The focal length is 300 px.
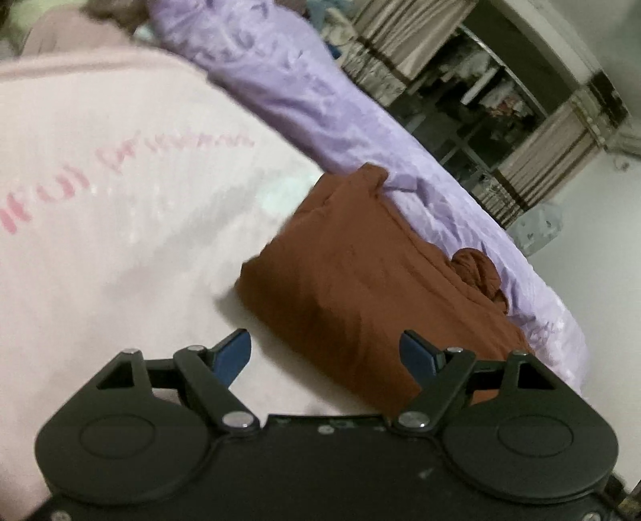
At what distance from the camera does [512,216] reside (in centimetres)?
229.0

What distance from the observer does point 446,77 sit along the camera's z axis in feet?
8.061

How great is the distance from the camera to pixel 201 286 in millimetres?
169

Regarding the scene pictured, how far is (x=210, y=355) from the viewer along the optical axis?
0.096 meters

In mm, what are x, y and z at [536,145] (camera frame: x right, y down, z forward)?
(1791, -968, 1960)

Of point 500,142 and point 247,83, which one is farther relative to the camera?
point 500,142

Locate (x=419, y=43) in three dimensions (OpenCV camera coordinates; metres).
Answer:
(0.712, -1.695, 1.813)

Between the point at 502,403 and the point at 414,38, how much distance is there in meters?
2.554

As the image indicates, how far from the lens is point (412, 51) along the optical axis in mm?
1857

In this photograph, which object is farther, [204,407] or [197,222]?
[197,222]

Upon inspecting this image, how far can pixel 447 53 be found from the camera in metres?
2.281

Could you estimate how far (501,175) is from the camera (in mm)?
2173

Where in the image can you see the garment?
(353,289)

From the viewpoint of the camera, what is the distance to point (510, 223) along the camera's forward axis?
2.312 meters

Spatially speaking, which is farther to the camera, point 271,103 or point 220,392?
point 271,103

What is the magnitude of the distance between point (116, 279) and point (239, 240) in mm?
104

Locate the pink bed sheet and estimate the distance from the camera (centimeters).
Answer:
(100,240), 13.3 centimeters

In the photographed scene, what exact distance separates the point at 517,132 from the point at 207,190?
11.506ft

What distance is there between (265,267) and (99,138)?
181 mm
